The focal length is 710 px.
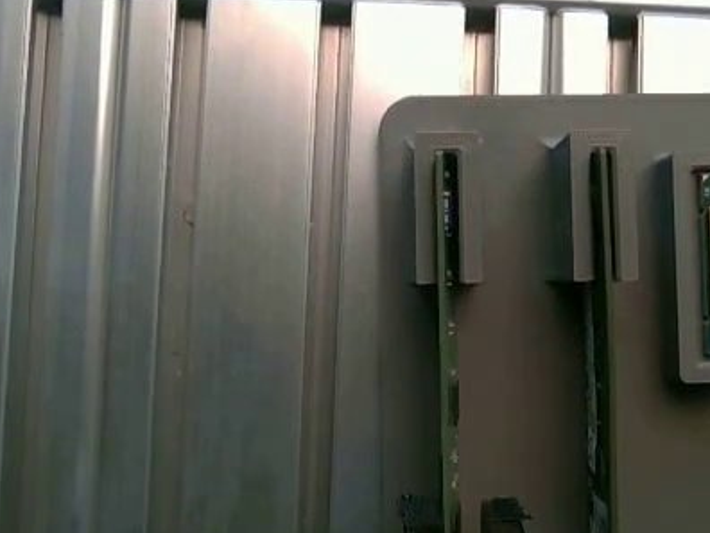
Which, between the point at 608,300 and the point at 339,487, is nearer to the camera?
the point at 608,300

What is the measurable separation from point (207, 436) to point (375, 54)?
0.113 metres

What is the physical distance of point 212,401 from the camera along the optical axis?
0.195 meters

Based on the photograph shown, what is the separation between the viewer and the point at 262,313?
0.194 meters

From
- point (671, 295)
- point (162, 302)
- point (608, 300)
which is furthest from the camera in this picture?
point (162, 302)

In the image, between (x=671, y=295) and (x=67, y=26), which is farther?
(x=67, y=26)

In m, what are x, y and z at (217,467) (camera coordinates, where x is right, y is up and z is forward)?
(-0.036, -0.054, 0.194)

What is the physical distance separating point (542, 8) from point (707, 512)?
0.143m

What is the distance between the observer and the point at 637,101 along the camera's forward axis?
18.1 centimetres

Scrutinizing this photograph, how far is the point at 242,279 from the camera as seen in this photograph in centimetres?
19.5

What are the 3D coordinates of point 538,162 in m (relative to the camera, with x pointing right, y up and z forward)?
(0.049, 0.027, 0.182)

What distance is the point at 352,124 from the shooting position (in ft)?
0.633

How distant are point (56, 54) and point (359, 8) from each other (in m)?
0.085

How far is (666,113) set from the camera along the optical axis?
0.590ft

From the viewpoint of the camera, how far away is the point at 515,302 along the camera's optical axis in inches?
7.15

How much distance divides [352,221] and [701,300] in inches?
3.63

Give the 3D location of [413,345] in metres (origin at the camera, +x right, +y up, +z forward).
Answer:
(0.016, -0.021, 0.186)

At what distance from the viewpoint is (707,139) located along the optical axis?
0.178 meters

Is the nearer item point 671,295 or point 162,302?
point 671,295

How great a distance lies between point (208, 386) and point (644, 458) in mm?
116

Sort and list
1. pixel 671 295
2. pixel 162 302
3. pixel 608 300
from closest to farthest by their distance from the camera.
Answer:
pixel 608 300 → pixel 671 295 → pixel 162 302

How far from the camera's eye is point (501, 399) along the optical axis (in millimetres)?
181

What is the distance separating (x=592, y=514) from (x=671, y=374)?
0.041m
